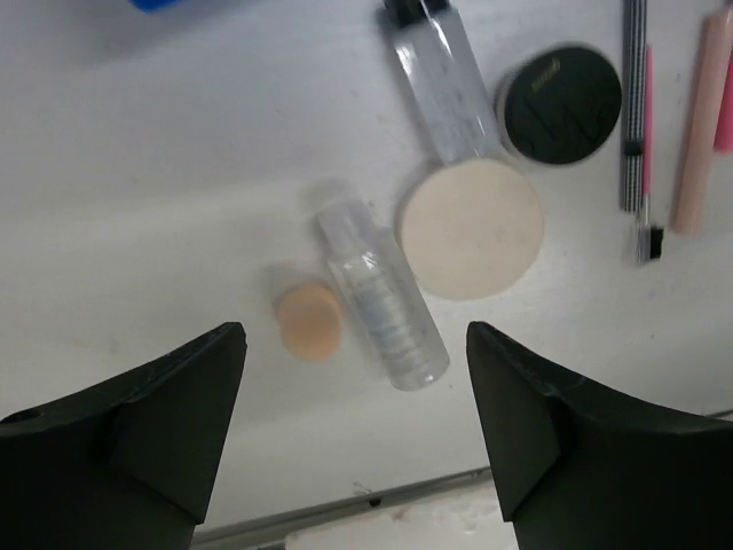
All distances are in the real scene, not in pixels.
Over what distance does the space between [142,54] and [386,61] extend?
0.423 ft

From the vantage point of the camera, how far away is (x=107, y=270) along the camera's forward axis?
0.875ft

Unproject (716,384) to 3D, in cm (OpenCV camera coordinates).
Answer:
(26.8, 7.9, 34.2)

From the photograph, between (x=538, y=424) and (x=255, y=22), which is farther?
(x=255, y=22)

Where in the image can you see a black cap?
(415, 12)

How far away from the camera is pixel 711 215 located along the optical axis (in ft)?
0.969

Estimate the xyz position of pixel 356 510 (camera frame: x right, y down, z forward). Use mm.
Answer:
(-10, 177, 345)

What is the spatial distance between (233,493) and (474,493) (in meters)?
0.183

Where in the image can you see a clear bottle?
(383, 305)

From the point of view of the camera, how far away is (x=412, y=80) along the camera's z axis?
0.235 meters

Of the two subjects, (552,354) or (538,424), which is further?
(552,354)

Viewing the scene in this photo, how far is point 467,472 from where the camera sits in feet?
1.132

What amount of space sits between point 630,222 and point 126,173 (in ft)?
1.020

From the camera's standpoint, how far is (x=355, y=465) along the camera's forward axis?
0.331 meters

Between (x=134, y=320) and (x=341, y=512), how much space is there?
0.688 ft

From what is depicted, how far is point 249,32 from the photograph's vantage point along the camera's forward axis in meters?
0.234

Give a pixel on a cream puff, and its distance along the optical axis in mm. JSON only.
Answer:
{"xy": [471, 229], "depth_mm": 277}

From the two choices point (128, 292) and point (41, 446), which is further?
point (128, 292)

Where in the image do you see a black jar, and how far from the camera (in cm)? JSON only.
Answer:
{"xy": [558, 88], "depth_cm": 23.4}

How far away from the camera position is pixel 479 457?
1.118 feet

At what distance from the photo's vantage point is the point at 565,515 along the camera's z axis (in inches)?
2.92

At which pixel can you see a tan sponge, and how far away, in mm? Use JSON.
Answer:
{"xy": [308, 323], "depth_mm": 247}
